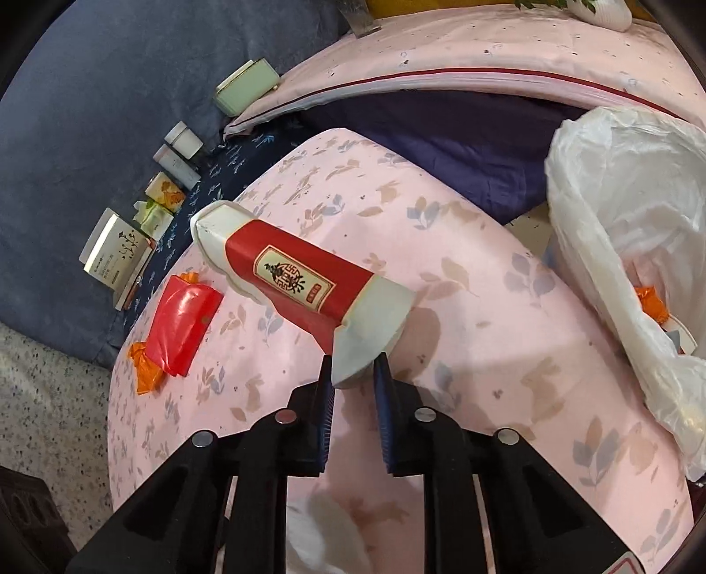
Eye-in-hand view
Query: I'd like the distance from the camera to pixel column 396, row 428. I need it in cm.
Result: It's about 7.4 centimetres away.
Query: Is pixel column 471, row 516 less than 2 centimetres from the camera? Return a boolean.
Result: False
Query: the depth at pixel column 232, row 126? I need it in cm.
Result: Roughly 64.4 centimetres.
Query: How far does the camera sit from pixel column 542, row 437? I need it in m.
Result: It's about 0.079 metres away.
